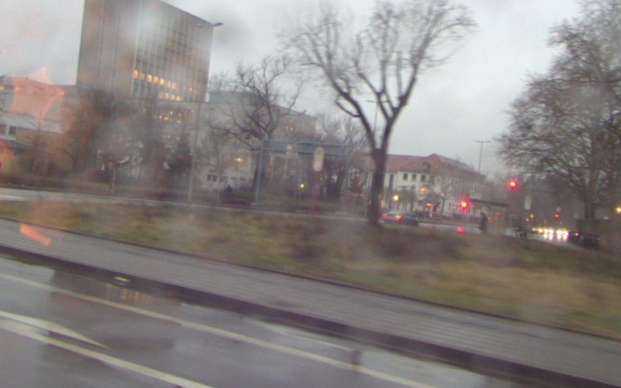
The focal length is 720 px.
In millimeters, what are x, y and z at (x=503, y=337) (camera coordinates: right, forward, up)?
(2611, 9738, -1876)

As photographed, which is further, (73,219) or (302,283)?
(73,219)

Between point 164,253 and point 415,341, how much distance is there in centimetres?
704

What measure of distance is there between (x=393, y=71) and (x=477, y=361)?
24.0 metres

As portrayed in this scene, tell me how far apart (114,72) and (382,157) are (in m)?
15.4

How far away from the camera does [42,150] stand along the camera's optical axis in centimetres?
1743

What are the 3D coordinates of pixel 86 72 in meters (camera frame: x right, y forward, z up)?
(-5.54, 17.62, 2.89)

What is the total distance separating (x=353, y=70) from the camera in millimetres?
30480

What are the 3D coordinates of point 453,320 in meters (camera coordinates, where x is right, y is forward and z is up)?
(2.09, 10.48, -1.78)

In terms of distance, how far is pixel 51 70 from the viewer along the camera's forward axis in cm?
1738

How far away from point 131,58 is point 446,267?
30.1 ft

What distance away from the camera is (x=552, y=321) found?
1094 cm

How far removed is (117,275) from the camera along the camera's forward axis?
11393 mm

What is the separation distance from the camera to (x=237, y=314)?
9.87 meters

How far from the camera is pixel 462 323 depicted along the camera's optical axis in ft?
33.9

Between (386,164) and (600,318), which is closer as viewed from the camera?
(600,318)

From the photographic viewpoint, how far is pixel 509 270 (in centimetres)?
1694

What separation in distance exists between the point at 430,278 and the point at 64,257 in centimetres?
672

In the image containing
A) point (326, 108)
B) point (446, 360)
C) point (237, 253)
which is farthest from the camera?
point (326, 108)

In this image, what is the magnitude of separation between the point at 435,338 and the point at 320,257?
19.2 feet

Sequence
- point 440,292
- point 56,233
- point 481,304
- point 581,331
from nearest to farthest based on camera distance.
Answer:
point 581,331, point 481,304, point 440,292, point 56,233

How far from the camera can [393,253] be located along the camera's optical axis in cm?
1673

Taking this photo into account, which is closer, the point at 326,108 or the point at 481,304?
the point at 481,304
